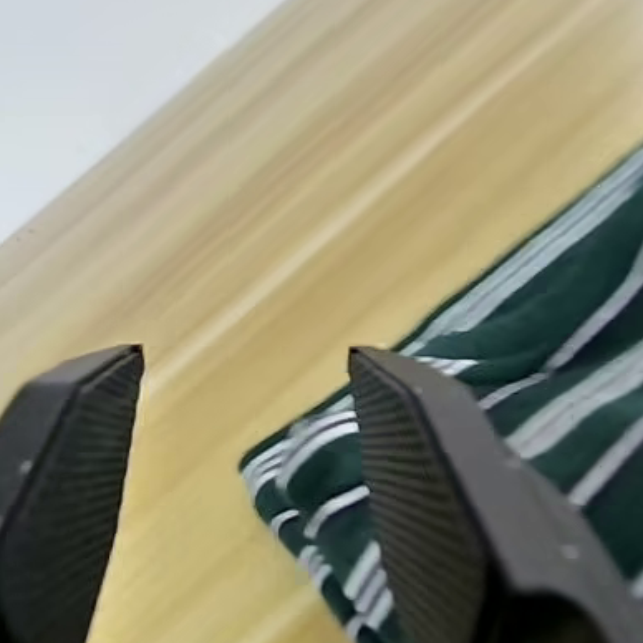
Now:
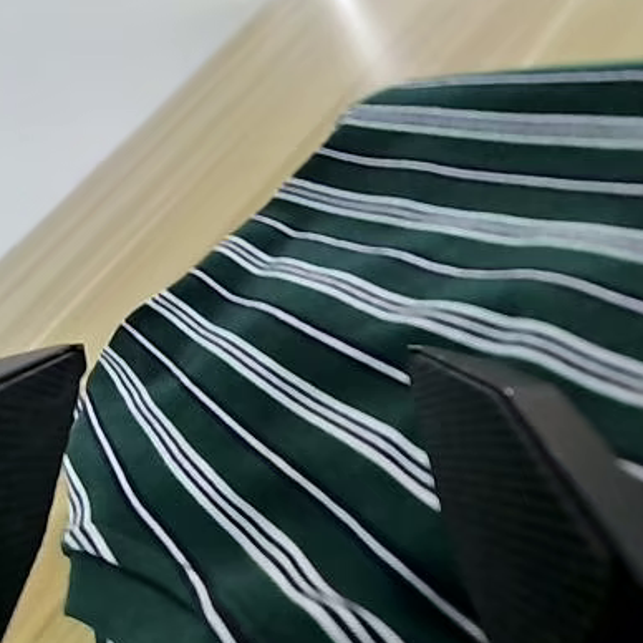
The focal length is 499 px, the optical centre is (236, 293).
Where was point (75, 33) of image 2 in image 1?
out of view
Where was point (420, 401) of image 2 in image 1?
on the gripper
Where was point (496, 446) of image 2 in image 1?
on the gripper
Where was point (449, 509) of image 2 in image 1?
on the gripper
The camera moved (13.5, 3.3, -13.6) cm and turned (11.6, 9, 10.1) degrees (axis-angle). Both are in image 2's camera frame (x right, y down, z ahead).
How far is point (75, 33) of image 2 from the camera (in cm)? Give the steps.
Same point in image 1: out of view, so can't triangulate
Depth ≈ 60.9 cm
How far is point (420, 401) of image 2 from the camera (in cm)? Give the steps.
Same point in image 1: it moves with the camera, so can't triangulate
Depth ≈ 9.2 cm
